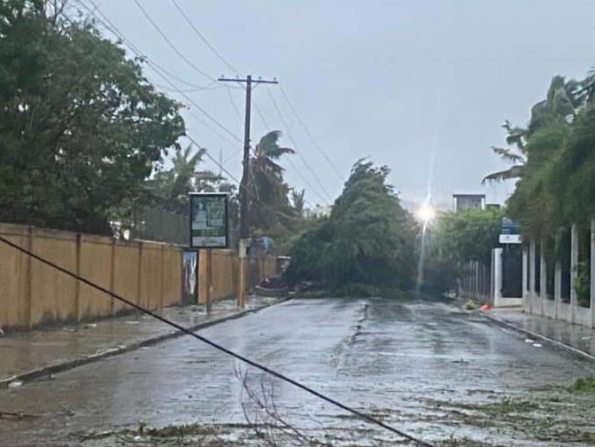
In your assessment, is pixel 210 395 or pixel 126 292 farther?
pixel 126 292

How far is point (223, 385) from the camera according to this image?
54.0ft

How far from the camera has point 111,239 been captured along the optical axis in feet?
113

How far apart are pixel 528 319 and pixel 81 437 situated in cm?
3295

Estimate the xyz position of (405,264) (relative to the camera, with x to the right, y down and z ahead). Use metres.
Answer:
(6.31, 2.39, 69.98)

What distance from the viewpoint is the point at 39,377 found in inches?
712

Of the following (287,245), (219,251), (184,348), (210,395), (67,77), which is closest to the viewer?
(210,395)

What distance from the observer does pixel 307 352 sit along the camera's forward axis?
75.9 ft

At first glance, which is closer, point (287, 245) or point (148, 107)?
point (148, 107)

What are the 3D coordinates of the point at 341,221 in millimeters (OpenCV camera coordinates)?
(2542, -128, 69894)

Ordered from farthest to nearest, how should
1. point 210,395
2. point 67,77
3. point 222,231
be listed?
point 222,231 → point 67,77 → point 210,395

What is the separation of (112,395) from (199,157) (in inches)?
2340

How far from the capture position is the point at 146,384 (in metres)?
16.9

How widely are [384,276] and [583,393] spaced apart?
54397mm

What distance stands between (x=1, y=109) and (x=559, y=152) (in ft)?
50.7

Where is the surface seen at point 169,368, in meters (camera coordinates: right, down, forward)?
(-2.08, 2.35, 19.67)

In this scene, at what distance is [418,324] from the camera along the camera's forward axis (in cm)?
3685

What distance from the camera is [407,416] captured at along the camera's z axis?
13.0 m

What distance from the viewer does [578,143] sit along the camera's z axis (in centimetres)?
3099

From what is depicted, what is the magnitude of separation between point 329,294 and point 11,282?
149 feet

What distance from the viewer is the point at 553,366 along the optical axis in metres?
21.8

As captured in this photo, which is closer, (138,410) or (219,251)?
(138,410)

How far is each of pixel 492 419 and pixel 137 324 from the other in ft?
70.0
